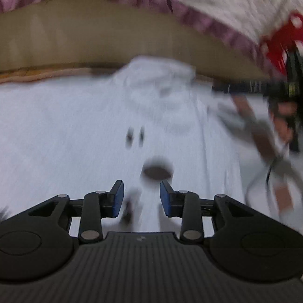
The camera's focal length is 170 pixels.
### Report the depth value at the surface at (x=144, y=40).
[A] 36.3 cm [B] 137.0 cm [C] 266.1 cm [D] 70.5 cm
[A] 36.3 cm

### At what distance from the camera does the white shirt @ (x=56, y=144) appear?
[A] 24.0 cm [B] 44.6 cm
[A] 24.0 cm

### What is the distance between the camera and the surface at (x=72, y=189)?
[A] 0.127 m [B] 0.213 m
[B] 0.213 m

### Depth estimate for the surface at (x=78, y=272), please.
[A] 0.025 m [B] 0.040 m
[B] 0.040 m

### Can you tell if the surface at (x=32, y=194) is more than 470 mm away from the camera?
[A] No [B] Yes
[A] No

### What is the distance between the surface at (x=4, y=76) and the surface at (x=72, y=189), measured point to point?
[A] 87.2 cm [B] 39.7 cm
[B] 39.7 cm

